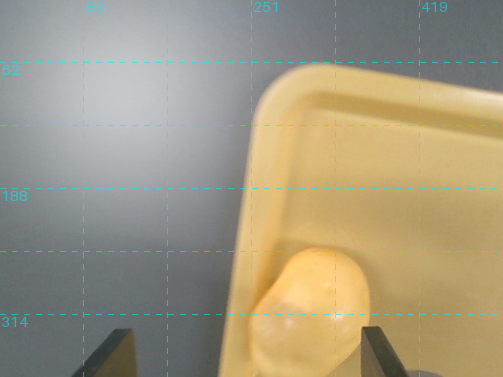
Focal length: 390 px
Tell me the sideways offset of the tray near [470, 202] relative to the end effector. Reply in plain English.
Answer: About 5.4 inches right, I think.
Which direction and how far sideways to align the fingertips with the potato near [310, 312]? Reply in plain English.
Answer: Estimate: 1.3 inches right.
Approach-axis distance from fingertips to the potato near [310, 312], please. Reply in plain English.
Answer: Something like 2.3 inches.
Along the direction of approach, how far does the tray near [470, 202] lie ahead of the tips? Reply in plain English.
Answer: 3.6 inches.
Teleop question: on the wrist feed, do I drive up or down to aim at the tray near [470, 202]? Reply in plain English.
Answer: It has to go up to point at the tray near [470, 202].
